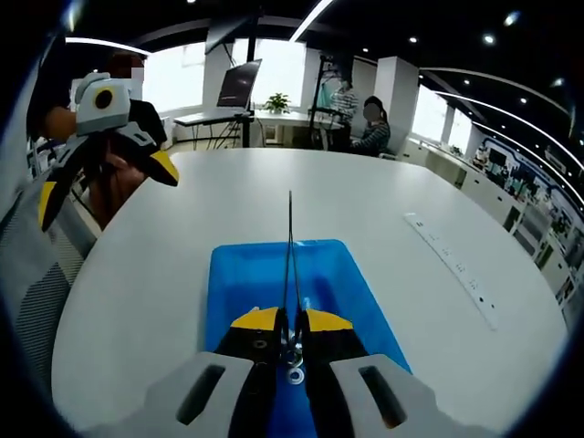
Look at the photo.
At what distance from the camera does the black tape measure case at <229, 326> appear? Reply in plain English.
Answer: I don't see the black tape measure case anywhere in the frame.
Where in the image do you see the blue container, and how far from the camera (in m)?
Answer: <247, 275>, 0.18 m
